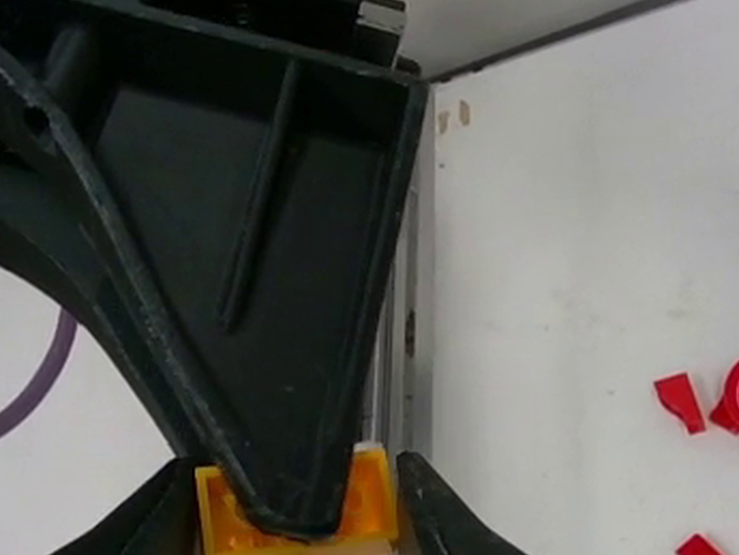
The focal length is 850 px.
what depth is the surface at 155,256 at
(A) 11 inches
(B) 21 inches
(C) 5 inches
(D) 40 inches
C
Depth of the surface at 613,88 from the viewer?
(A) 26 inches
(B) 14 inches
A
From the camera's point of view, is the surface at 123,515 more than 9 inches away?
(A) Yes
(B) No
B
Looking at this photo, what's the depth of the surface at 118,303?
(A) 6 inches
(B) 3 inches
A
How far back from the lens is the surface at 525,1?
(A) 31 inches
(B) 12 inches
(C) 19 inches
A
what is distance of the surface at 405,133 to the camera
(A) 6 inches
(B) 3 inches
A
